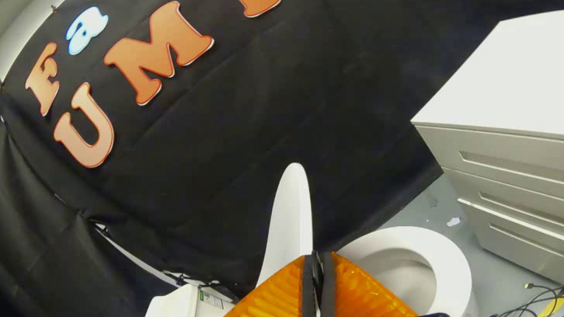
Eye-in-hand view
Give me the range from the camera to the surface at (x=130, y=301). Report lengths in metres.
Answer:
0.822 m.
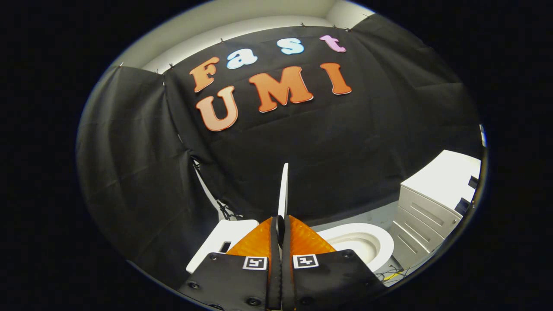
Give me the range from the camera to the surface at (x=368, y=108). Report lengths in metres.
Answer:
0.894 m.
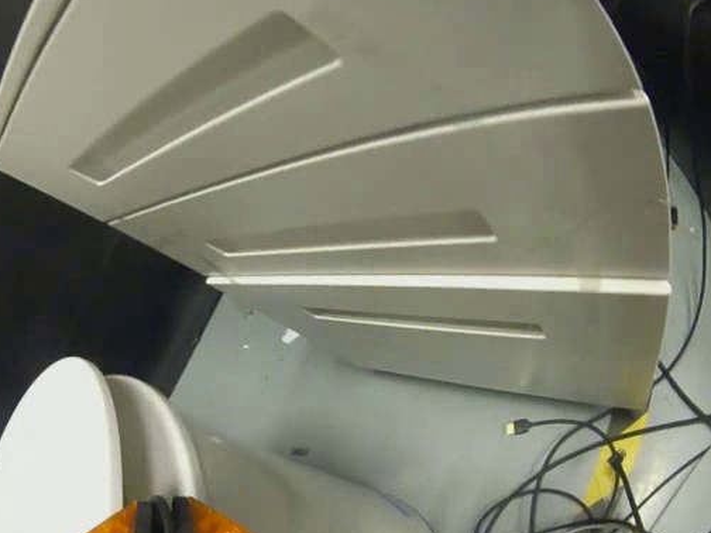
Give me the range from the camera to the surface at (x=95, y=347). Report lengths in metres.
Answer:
1.004 m.
